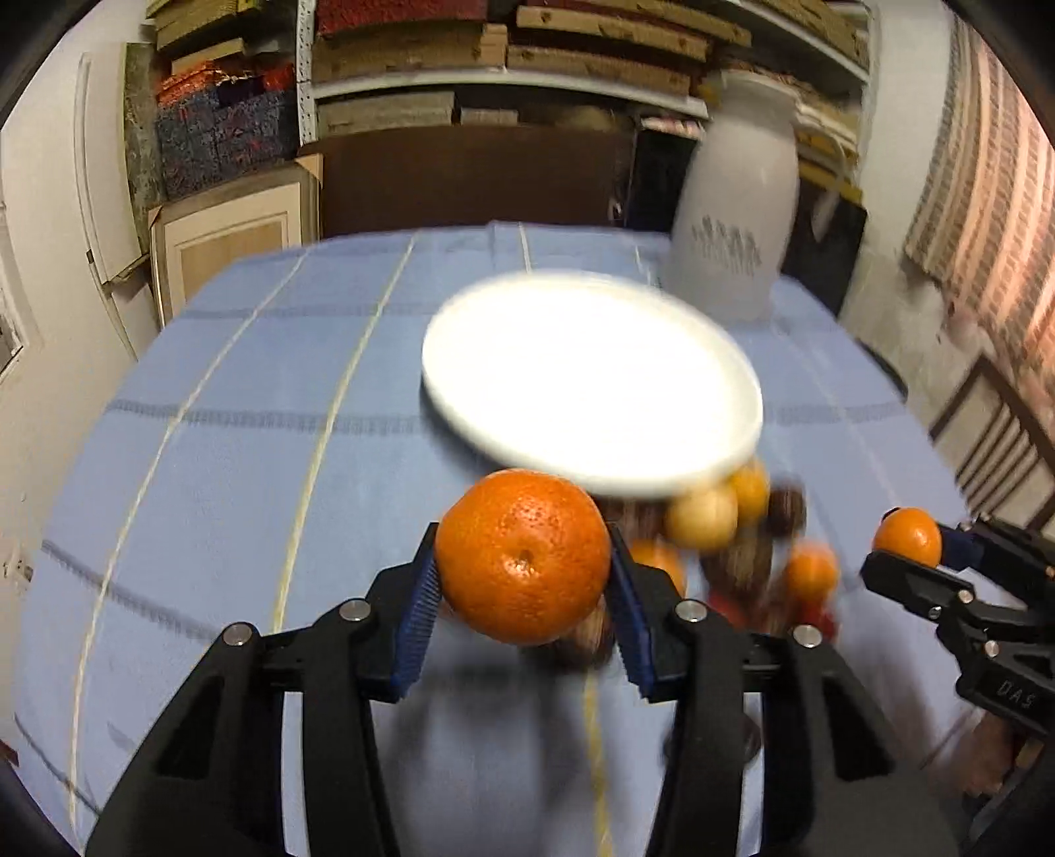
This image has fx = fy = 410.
Sorting the big orange at (521, 548) and the white thermos jug at (734, 218) by pixel row counted from the top, smallest first, which ends up first in the list: the big orange at (521, 548) or the white thermos jug at (734, 218)?
(a) the white thermos jug
(b) the big orange
(a)
If the big orange at (521, 548) stays put and the white thermos jug at (734, 218) is nudged sideways toward it, is the white thermos jug at (734, 218) nudged right or left?
(a) left
(b) right
(a)
Turn the image a quarter turn anticlockwise: which of the big orange at (521, 548) or the white thermos jug at (734, 218) is then nearer the left-hand edge?
(a) the big orange
(b) the white thermos jug
(b)
Approaching the white thermos jug at (734, 218) to sweep it apart from the big orange at (521, 548): come at it from the left or right, in camera terms?
(a) left
(b) right
(a)
